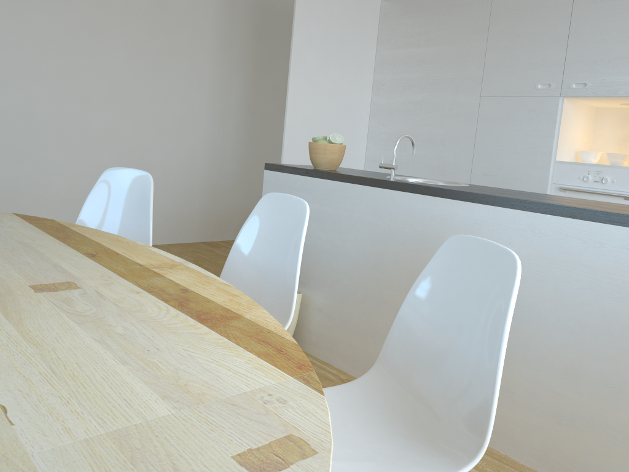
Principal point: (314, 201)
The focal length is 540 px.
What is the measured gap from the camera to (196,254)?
16.2ft

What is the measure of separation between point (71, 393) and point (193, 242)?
189 inches

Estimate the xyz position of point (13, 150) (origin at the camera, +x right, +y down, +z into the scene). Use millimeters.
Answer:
(-2347, -400, 4236)

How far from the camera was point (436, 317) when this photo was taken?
4.32ft

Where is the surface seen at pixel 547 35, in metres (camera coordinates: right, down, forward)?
(1.59, -1.13, 3.72)

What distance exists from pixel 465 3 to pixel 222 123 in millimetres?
2563

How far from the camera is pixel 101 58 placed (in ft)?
15.0

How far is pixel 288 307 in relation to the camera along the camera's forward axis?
1711 millimetres

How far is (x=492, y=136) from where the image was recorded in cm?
402

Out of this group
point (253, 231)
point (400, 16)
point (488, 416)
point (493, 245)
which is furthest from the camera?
point (400, 16)

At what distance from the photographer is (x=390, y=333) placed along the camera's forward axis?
1.41 m

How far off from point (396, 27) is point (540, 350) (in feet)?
11.2

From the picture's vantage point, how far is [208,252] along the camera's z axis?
5.04 meters

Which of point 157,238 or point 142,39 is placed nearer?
point 142,39

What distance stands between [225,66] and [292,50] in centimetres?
138

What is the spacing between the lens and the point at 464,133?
4.20 m

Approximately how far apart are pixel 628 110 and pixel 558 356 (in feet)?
8.88

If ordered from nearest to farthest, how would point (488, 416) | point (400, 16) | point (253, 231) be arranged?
1. point (488, 416)
2. point (253, 231)
3. point (400, 16)

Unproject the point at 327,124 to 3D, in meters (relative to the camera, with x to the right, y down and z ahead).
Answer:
(0.11, -0.65, 4.58)

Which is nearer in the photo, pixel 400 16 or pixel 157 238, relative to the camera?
pixel 400 16

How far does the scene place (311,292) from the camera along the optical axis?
281 centimetres

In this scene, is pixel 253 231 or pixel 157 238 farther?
pixel 157 238

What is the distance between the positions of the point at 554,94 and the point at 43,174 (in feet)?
12.9
